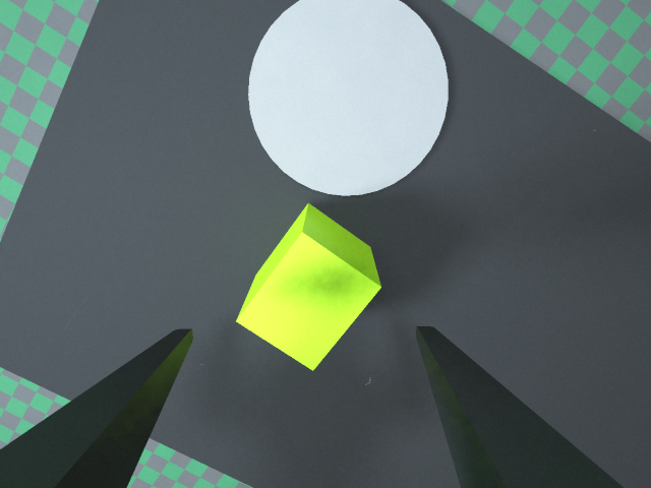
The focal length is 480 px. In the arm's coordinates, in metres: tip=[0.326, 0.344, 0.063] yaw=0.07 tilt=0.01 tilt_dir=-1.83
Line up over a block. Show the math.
Block: pixel (310, 288)
Spot straight below the gripper: (308, 298)
Error right in the picture: about 0.001 m
Error up in the picture: about 0.005 m
Picture right, in the arm's axes = (cos(yaw), sin(yaw)) = (cos(0.07), sin(0.07)) = (0.998, 0.070)
Picture up, in the arm's axes = (-sin(yaw), cos(yaw)) = (-0.070, 0.998)
Move = error right * picture right + error up * picture up = 0.001 * (0.998, 0.070) + 0.005 * (-0.070, 0.998) = (0.001, 0.005) m
Target = tip + move = (0.326, 0.344) + (0.001, 0.005) = (0.327, 0.349) m
Distance to move = sqrt(0.001^2 + 0.005^2) = 0.005 m
Lined up before the move (within 0.02 m)? 0.005 < 0.02, so yes
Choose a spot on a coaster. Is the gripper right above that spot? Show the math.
Coaster: pixel (348, 94)
Spot straight below the gripper: (308, 298)
Error right in the picture: about 0.019 m
Error up in the picture: about 0.084 m
Picture right, in the arm's axes = (cos(yaw), sin(yaw)) = (cos(0.07), sin(0.07)) = (0.998, 0.070)
Picture up, in the arm's axes = (-sin(yaw), cos(yaw)) = (-0.070, 0.998)
Move = error right * picture right + error up * picture up = 0.019 * (0.998, 0.070) + 0.084 * (-0.070, 0.998) = (0.013, 0.085) m
Target = tip + move = (0.326, 0.344) + (0.013, 0.085) = (0.339, 0.429) m
Distance to move = sqrt(0.013^2 + 0.085^2) = 0.086 m
Lined up (within 0.02 m)? 0.086 >= 0.02, so no
